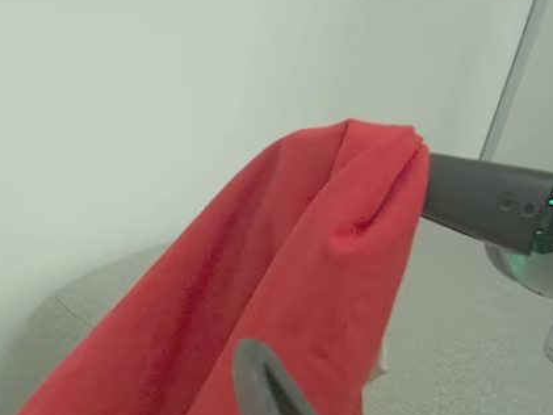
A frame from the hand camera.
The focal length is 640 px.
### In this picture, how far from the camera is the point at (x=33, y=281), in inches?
25.4 inches

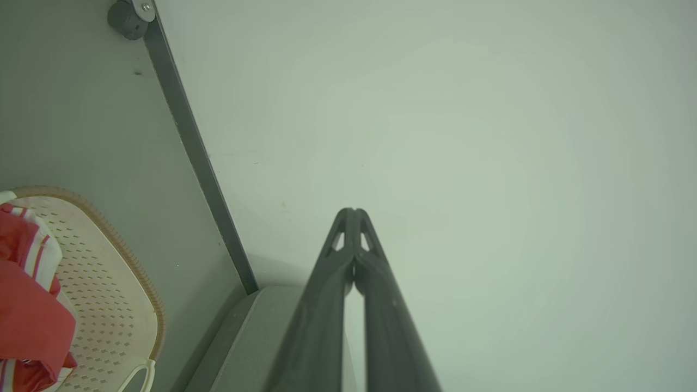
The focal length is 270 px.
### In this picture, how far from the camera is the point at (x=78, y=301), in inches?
13.7 inches

